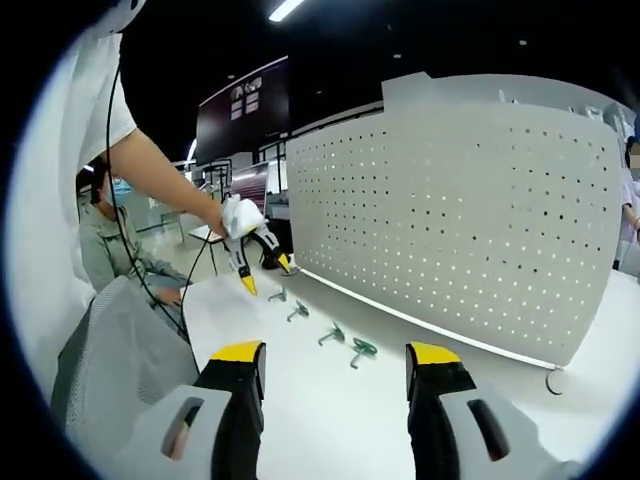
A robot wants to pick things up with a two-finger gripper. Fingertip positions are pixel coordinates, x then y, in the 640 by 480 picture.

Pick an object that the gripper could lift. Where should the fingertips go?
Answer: [[357, 359], [368, 341]]

